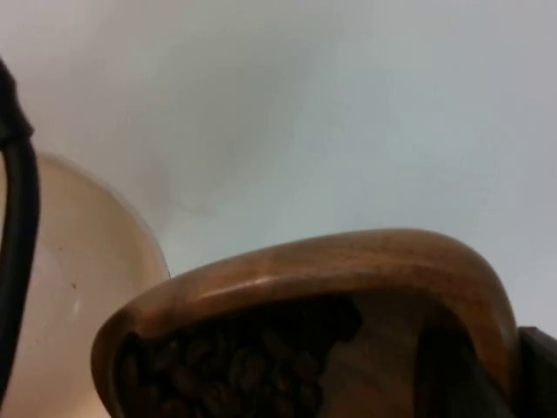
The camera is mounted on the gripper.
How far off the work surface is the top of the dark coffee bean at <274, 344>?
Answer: Measured up from the work surface, the highest point of the dark coffee bean at <274, 344> is at 22.5 centimetres.
